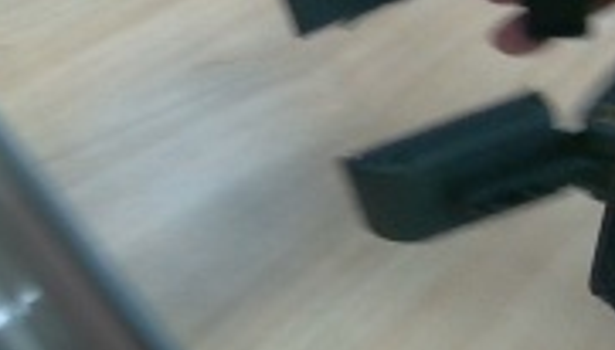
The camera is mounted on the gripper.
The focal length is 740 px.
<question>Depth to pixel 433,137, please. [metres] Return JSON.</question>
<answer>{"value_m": 0.144}</answer>
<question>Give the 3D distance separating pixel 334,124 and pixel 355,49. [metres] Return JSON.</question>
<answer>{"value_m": 0.053}</answer>
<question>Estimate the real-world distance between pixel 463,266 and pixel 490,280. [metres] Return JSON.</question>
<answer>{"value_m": 0.013}</answer>
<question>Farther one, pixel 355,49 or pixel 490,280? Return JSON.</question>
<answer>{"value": "pixel 355,49"}</answer>
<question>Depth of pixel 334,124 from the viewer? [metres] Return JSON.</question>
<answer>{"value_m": 0.354}</answer>
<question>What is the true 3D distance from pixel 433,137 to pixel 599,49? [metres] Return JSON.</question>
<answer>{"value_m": 0.335}</answer>
